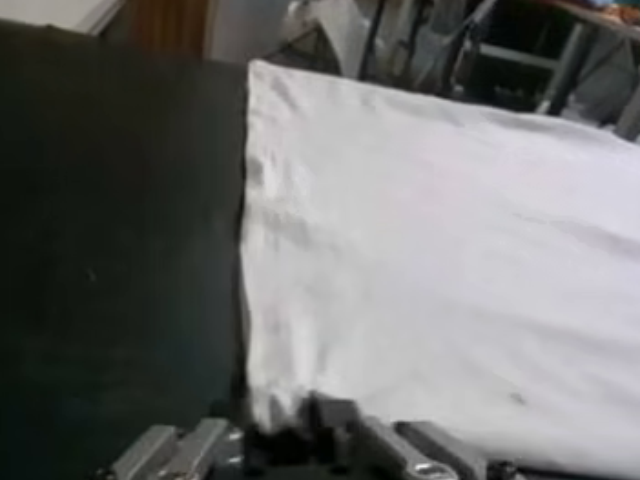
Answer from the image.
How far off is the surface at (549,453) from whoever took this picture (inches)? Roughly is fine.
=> 9 in
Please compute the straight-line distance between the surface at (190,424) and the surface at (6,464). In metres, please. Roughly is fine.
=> 0.06 m
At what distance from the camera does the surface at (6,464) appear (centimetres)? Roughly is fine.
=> 18 cm
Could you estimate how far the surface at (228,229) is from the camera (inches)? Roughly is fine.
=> 13 in
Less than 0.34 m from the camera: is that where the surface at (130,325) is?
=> yes
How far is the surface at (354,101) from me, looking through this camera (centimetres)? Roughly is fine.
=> 56 cm
